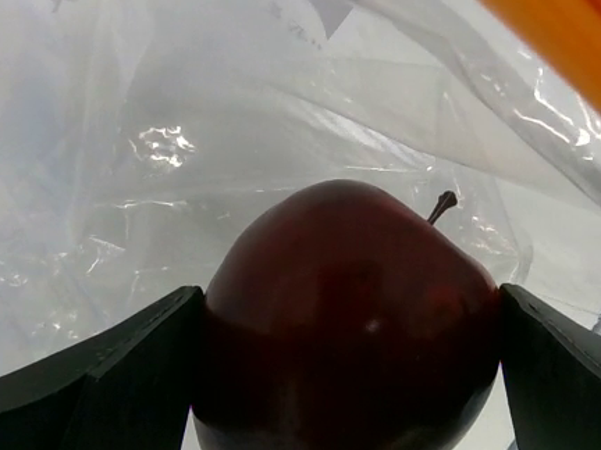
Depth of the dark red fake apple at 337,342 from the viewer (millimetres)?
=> About 108 millimetres.
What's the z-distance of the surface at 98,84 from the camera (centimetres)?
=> Around 23.5 centimetres.
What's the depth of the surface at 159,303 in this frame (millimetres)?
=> The depth is 133 millimetres.
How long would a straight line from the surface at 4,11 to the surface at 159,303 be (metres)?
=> Close to 0.169 metres.
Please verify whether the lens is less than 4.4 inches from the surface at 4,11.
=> no
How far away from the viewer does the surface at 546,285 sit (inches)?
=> Looks like 10.0 inches.
